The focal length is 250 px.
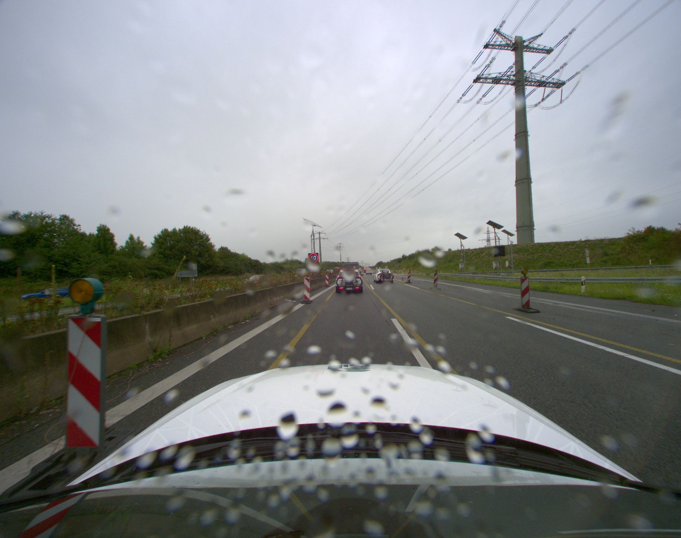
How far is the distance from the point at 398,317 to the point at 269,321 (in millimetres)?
3913

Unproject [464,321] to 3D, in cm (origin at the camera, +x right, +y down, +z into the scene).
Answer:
(343, 151, 730)

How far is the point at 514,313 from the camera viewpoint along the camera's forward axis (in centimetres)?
841

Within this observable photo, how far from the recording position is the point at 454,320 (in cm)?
738

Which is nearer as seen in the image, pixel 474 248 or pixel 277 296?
pixel 277 296

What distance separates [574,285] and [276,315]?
18.9m

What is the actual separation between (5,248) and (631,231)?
9471 cm

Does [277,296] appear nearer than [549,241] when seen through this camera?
Yes

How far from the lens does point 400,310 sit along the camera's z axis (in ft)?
30.7

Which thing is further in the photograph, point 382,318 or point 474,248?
point 474,248

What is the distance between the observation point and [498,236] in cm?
2722

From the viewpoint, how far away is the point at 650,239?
125 ft

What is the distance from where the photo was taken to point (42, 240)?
3828 cm

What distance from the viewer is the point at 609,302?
10488 millimetres

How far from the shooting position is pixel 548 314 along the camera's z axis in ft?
26.7

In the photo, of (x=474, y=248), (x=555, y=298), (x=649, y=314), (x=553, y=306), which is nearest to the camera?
(x=649, y=314)

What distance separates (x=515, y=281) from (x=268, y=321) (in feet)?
67.6

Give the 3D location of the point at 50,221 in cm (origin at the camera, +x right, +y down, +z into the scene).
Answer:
(-4571, -702, 3945)

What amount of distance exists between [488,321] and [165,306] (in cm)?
836

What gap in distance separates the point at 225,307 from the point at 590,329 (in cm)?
939

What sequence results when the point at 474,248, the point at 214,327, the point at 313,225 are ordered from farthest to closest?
1. the point at 474,248
2. the point at 313,225
3. the point at 214,327

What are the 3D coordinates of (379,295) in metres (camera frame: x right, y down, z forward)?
(1.99, 1.62, 14.81)

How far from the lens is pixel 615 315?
7725 millimetres
